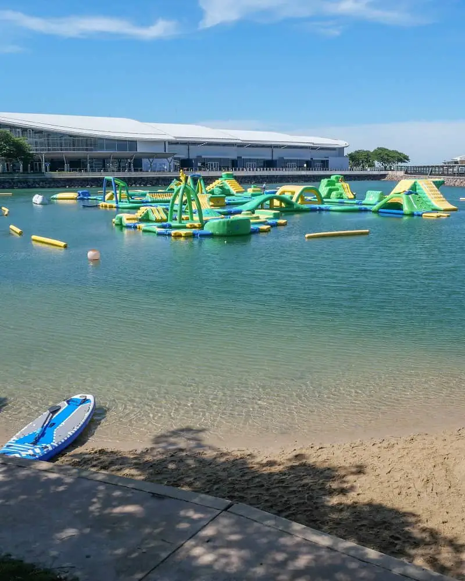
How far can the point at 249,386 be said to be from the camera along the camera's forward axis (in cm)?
861

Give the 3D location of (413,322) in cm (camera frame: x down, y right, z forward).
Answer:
(63, 361, 1195)

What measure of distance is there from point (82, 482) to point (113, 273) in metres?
14.1

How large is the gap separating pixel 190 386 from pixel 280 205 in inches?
1336

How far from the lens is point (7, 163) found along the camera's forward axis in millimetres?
78562

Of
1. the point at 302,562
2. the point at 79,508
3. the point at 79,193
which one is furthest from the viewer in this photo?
the point at 79,193

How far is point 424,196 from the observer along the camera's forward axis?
1570 inches

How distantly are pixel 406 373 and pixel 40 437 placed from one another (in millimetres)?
5280

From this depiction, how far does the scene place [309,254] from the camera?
864 inches

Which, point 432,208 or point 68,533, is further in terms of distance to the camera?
point 432,208

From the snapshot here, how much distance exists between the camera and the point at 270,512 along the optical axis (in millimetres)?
4957

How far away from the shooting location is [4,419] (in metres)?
7.61

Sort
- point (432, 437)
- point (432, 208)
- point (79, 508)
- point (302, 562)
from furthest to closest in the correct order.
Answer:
point (432, 208)
point (432, 437)
point (79, 508)
point (302, 562)

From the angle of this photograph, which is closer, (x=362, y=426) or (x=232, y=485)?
(x=232, y=485)

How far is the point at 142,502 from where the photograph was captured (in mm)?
4445

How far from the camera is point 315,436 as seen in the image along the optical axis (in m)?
6.98

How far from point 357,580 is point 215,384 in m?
5.31

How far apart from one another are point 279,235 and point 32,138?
201 feet

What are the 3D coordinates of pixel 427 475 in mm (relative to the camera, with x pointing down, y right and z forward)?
(1746, 1840, 5652)

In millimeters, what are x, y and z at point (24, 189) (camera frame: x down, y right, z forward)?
(-12314, -25299, 72750)

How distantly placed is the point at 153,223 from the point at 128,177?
154 feet

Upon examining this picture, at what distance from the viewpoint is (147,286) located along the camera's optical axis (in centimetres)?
1627

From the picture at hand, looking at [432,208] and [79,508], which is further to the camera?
[432,208]
